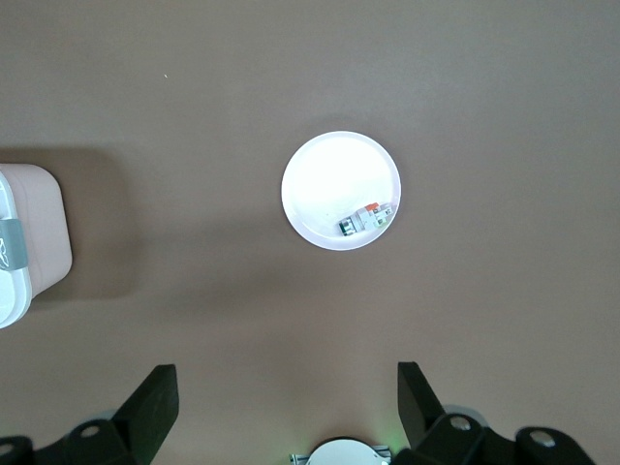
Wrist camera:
[request] From where this photo was taken, how far away is pixel x=385, y=328? Use centimeters. No need to be exact. Reply in plain English.
[reply] The estimated depth of pixel x=385, y=328 from the camera is 65 cm.
[request] How far is pixel x=421, y=77 from where the picture was taken? Use centimeters. No need to be exact. Reply in plain English.
[reply] Measured from the camera, pixel x=421, y=77 is 56 cm away.
[request] From the camera's point of view, which is nearer: pixel x=15, y=151 or pixel x=8, y=308? Reply in plain English.
[reply] Between pixel x=15, y=151 and pixel x=8, y=308, the one that comes first in depth is pixel x=8, y=308.
[request] Tell me: pixel x=184, y=406 or pixel x=390, y=182, which is nearer the camera? Reply in plain English.
[reply] The nearer to the camera, of pixel x=184, y=406 and pixel x=390, y=182, is pixel x=390, y=182.
[request] Say the depth of pixel x=552, y=431. Use centimeters. No need to be exact. Reply in plain English.
[reply] From the viewpoint of this photo, pixel x=552, y=431 is 10 cm away.
